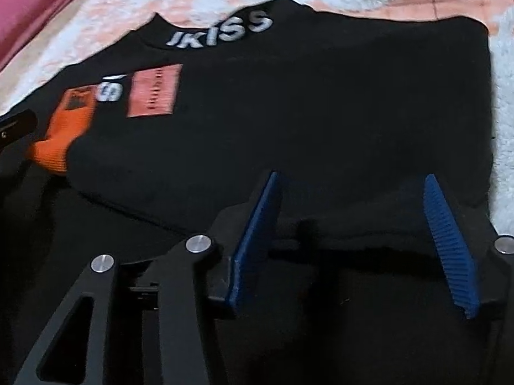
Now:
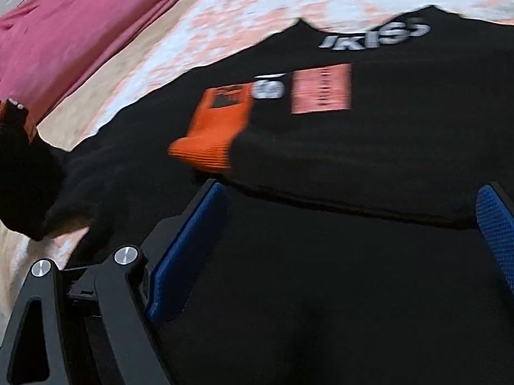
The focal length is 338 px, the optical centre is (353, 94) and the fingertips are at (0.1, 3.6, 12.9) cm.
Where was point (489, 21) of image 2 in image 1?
[342, 13]
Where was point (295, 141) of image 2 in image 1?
[120, 147]
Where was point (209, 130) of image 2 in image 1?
[59, 133]
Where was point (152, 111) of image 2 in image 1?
[31, 110]
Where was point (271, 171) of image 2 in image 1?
[92, 178]
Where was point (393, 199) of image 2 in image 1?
[179, 215]
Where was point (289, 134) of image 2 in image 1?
[117, 139]
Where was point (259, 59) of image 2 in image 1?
[114, 58]
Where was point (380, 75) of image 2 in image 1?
[206, 77]
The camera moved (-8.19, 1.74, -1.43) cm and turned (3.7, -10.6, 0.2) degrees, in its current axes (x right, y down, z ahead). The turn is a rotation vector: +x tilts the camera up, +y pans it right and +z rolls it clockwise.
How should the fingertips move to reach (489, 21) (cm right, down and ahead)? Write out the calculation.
In image 1: (342, 13)
Lens distortion: too large to triangulate
Estimated depth: about 27.5 cm
Right of the camera: about 11.9 cm
Down from the camera: about -6.4 cm
Offset = (right, down, depth) - fingertips = (11.9, -6.4, 27.5) - (0.1, 3.6, 12.9) = (11.8, -10.0, 14.6) cm
Between the fingers? no
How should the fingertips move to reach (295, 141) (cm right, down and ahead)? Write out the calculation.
In image 1: (120, 147)
Lens distortion: too large to triangulate
Estimated depth: about 22.0 cm
Right of the camera = (x - centre x) * depth / focal length = (295 - 353) * 22.0 / 338 = -3.8 cm
Down from the camera = (y - centre y) * depth / focal length = (141 - 94) * 22.0 / 338 = 3.1 cm
Offset = (right, down, depth) - fingertips = (-3.8, 3.1, 22.0) - (0.1, 3.6, 12.9) = (-3.9, -0.5, 9.1) cm
Between the fingers? no
